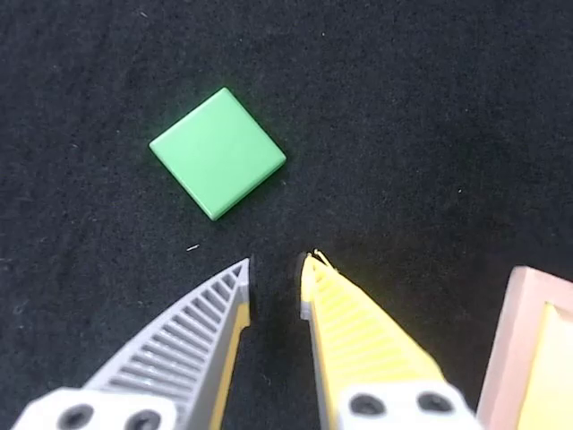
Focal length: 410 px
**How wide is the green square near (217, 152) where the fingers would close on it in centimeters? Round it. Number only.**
3

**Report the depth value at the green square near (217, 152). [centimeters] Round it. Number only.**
14

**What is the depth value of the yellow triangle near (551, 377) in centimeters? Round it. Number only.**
14

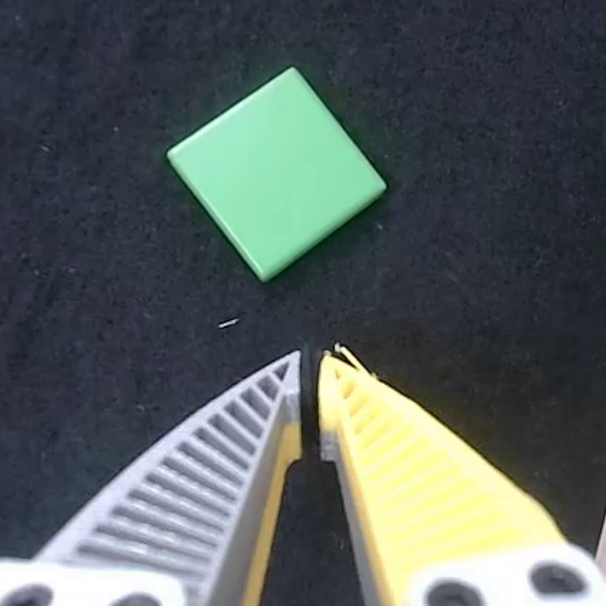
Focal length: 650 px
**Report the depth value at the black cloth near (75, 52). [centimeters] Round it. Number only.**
15

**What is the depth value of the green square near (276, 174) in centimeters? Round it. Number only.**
14

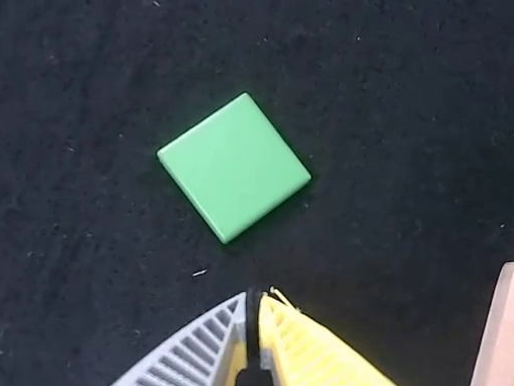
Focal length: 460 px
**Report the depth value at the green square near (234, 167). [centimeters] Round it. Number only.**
14

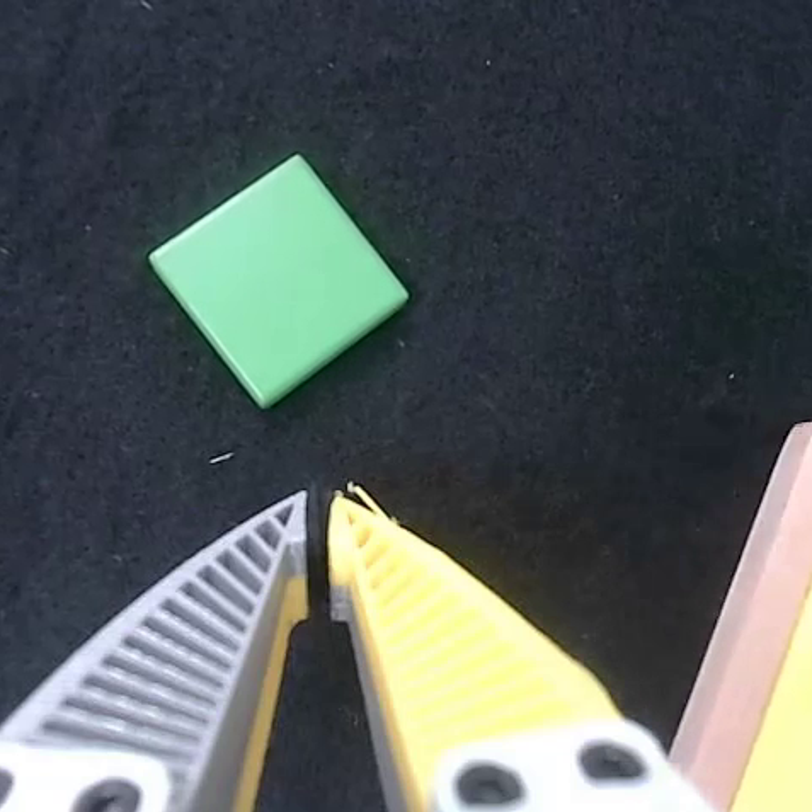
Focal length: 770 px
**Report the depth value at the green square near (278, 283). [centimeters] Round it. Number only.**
14

